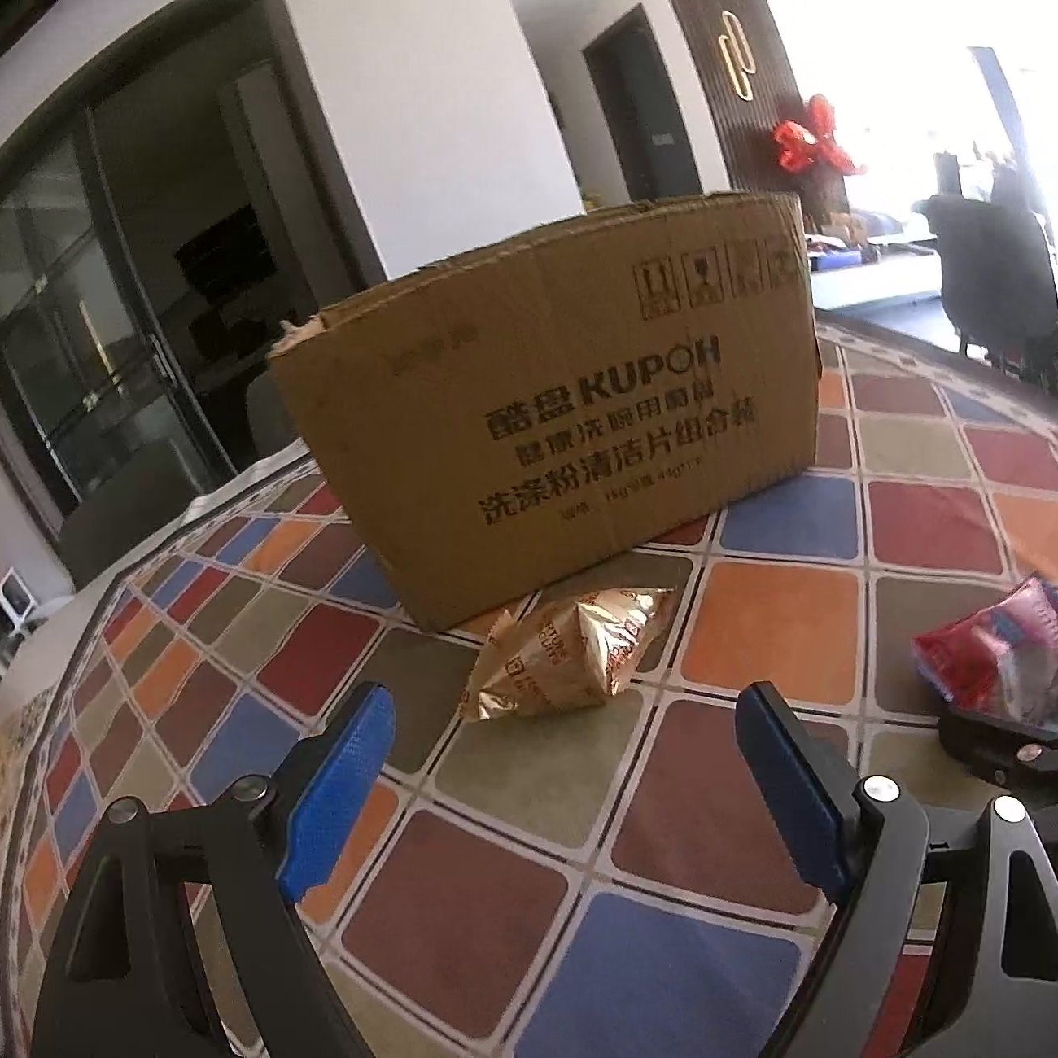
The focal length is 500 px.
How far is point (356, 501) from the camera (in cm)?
18.5
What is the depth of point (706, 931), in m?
0.111
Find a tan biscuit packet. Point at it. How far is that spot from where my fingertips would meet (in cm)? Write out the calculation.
Where the fingertips would meet: at (563, 684), depth ≈ 13.1 cm
Tan biscuit packet: at (572, 655), depth ≈ 16.6 cm
Ahead = object depth − fingertip depth = 16.6 − 13.1 = 3.5 cm
Right of the fingertips ≈ 0.3 cm
Down from the fingertips ≈ -0.1 cm
Straight-line distance = √(ahead² + right² + down²) = √(3.5² + 0.3² + (-0.1)²) = 3.5 cm
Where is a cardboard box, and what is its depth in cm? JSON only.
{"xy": [518, 409], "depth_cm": 18.5}
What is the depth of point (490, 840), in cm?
15.3
